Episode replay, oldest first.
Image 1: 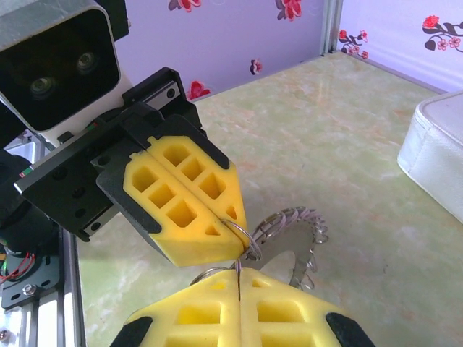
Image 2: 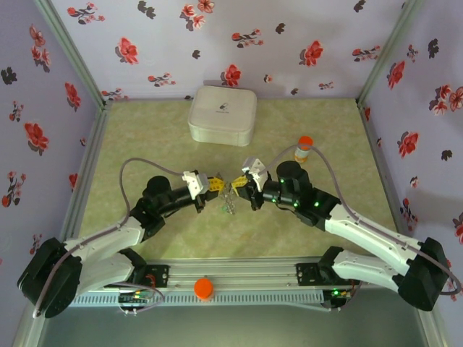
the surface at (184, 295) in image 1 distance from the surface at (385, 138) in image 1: 50.1 centimetres
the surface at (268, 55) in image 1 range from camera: 76.1 centimetres
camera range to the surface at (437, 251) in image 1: 33.0 centimetres
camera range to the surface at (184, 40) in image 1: 64.4 centimetres
